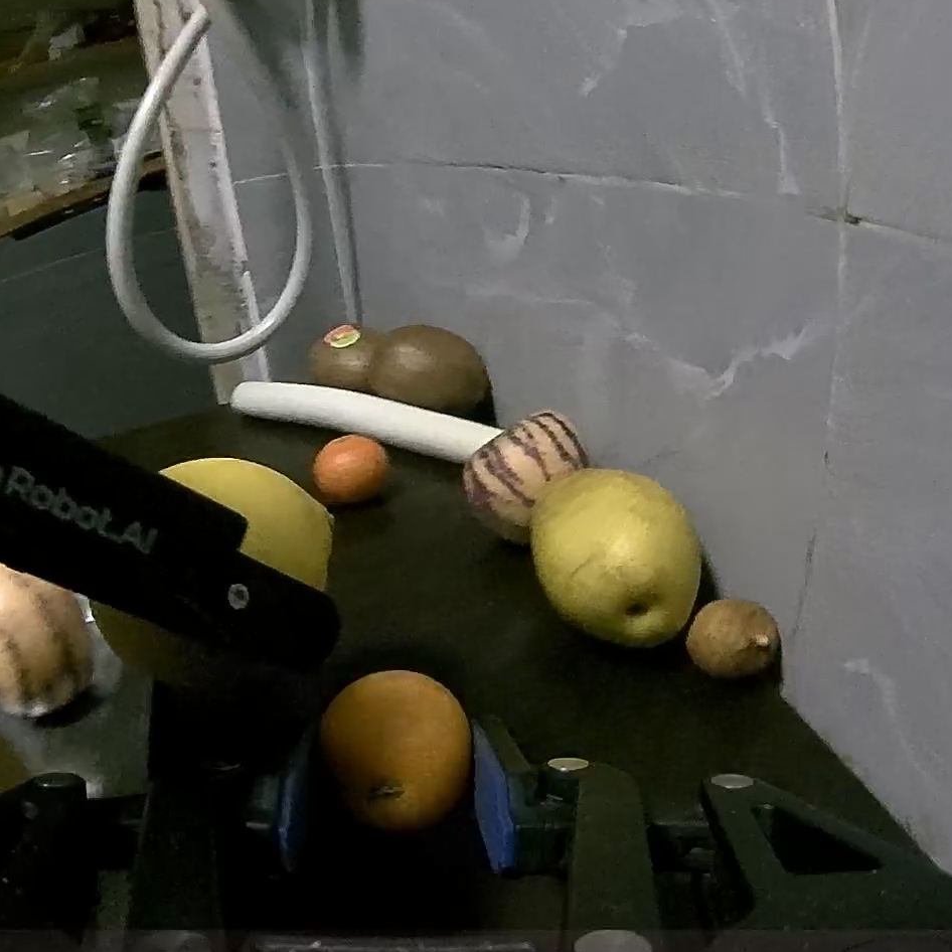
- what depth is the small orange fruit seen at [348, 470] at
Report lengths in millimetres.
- I'd say 340 mm.
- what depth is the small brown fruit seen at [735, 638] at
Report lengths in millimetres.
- I'd say 211 mm.
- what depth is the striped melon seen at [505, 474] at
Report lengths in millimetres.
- I'd say 278 mm.
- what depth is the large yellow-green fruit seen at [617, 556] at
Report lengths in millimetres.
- I'd say 214 mm.
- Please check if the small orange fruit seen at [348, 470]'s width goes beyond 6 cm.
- nope
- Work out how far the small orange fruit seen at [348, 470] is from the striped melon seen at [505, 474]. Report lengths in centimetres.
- approx 8.8 cm
